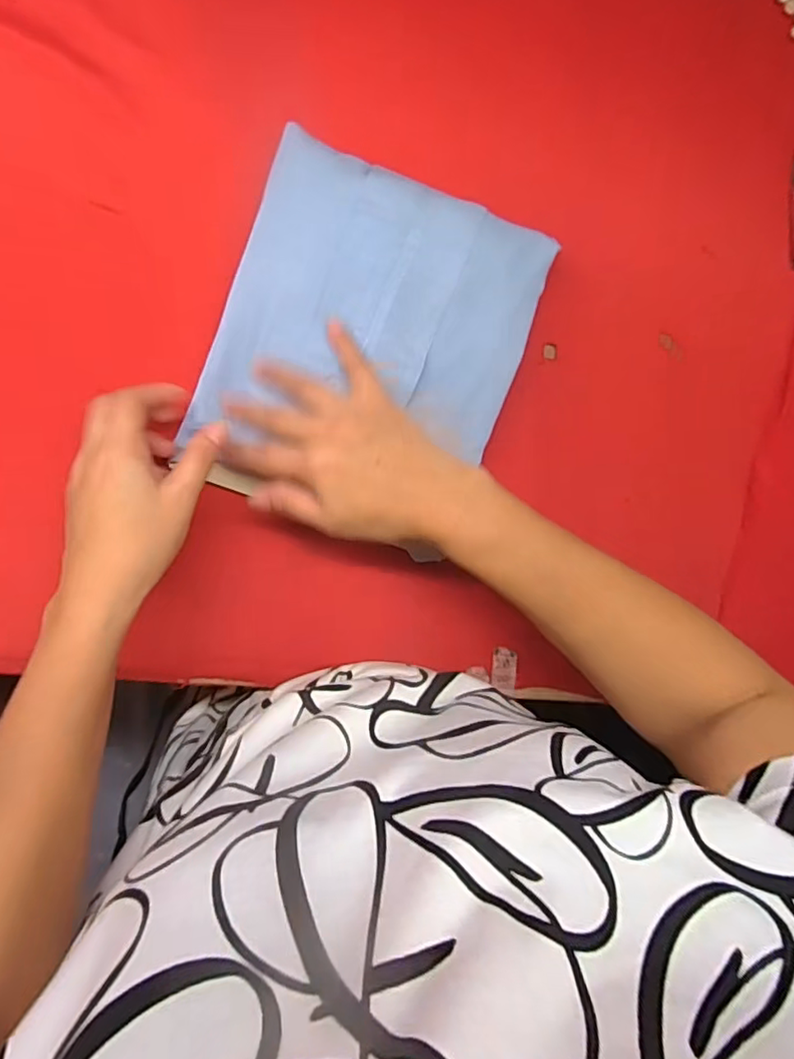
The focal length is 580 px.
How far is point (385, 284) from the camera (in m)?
0.376
